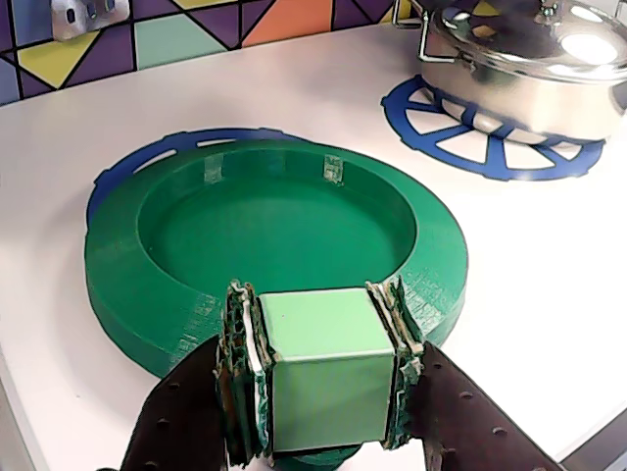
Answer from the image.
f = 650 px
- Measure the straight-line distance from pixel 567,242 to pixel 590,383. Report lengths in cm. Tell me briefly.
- The direct distance between pixel 567,242 and pixel 590,383 works out to 7.7 cm.
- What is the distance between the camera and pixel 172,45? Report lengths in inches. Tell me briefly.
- In this image, the depth of pixel 172,45 is roughly 14.2 in.
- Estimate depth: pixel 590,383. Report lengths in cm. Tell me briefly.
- The distance from the camera to pixel 590,383 is 19.7 cm.
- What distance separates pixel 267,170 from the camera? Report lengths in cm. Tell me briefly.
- Pixel 267,170 sits 26.5 cm from the camera.
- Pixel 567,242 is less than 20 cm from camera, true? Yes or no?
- No
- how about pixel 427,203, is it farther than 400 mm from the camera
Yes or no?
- No
